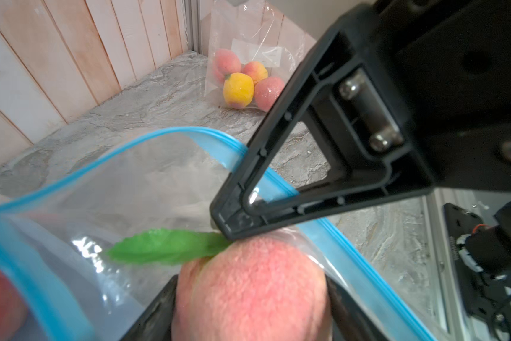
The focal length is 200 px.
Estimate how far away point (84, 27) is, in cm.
35.7
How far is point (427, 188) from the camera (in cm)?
7.0
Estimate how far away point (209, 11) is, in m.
0.545
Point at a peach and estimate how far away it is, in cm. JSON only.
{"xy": [253, 294], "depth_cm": 6.5}
